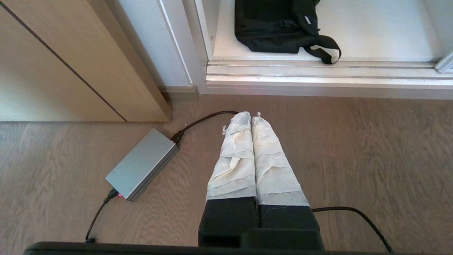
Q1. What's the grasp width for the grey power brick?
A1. It measures about 11.4 cm.

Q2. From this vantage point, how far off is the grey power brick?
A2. 71.1 cm from the camera.

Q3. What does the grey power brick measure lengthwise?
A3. My estimate is 21.8 cm.

